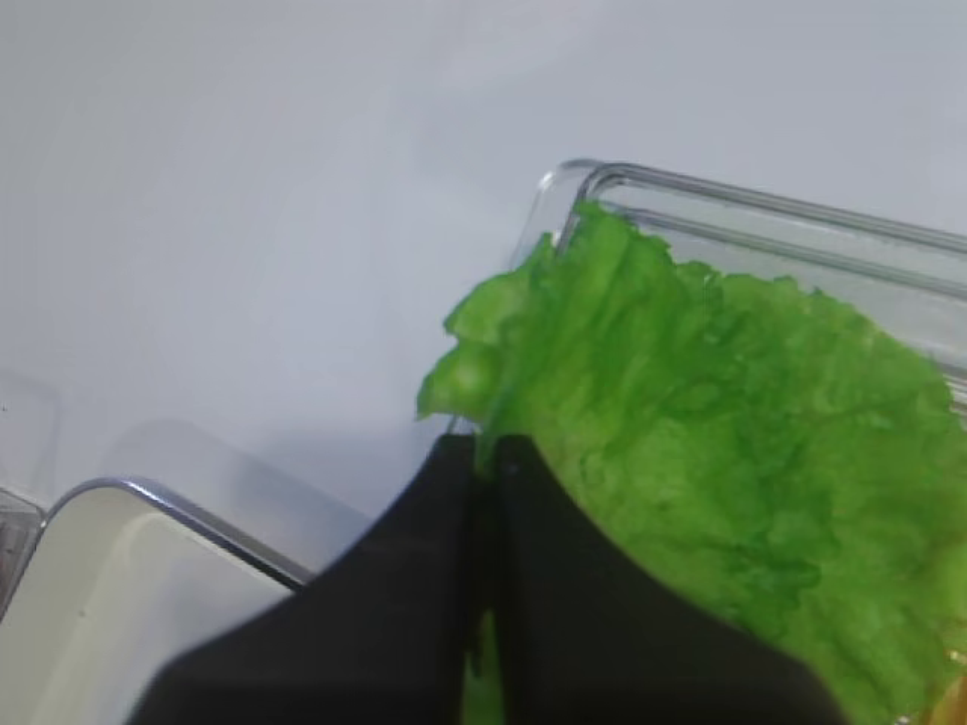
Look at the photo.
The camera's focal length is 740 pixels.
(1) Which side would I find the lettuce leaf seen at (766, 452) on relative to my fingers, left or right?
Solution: right
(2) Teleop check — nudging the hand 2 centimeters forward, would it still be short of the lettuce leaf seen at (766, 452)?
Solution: Yes.
